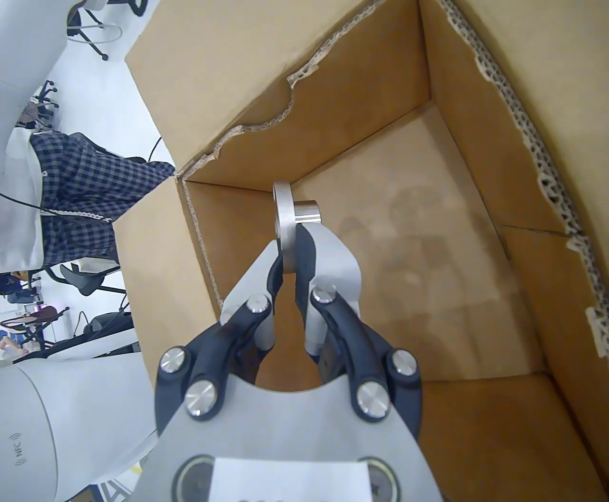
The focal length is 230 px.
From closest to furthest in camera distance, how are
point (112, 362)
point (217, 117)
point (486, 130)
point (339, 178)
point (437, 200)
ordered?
point (486, 130) → point (217, 117) → point (437, 200) → point (339, 178) → point (112, 362)

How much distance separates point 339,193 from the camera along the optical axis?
0.29 m

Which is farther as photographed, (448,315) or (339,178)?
(339,178)

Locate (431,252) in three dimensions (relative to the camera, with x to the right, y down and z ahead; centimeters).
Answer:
(14.5, 1.3, 24.0)

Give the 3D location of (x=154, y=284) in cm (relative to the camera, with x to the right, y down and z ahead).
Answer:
(-15.0, 4.6, 23.4)

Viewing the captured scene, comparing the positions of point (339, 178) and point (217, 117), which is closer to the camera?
point (217, 117)

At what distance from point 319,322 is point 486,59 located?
0.435ft

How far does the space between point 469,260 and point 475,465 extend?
0.17 metres

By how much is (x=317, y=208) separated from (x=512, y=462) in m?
0.22

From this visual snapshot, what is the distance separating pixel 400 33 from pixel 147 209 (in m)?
0.27

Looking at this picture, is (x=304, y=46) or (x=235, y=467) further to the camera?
(x=304, y=46)

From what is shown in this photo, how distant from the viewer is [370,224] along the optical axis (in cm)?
27.4

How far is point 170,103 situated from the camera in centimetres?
19.6

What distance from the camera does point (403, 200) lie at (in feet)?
0.83

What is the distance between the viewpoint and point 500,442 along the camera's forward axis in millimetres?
145

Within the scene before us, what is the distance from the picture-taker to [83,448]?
0.28 meters

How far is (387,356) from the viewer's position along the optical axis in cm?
6.9

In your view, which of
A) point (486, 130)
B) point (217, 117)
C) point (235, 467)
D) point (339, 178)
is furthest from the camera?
point (339, 178)

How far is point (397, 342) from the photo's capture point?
0.873 ft

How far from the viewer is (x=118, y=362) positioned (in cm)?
37.9

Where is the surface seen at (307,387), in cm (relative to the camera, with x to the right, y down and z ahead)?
(1.0, 16.0, 24.1)

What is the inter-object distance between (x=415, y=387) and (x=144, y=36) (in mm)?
308

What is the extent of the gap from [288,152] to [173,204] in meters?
0.12
